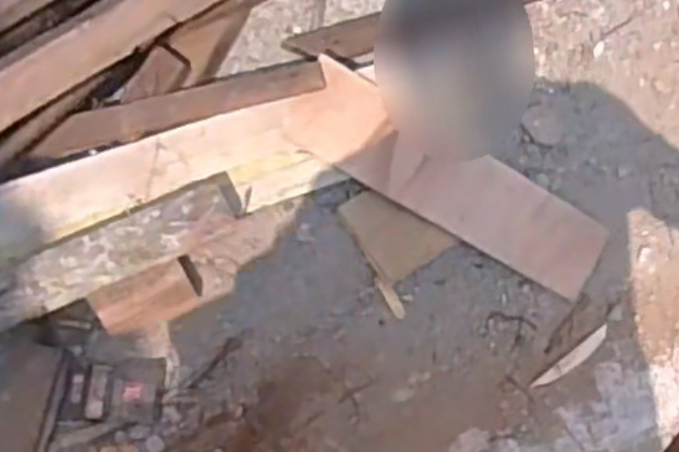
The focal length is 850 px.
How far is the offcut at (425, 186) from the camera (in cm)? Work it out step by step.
Edge pixels: (298, 97), (595, 269)
Real size ≈ 40.9 cm
Size in pixels = √((595 − 298)² + (269 − 97)²) = 343 px
Depth = focal length × real size / size in pixels = 850 × 40.9 / 343 = 101.4 cm
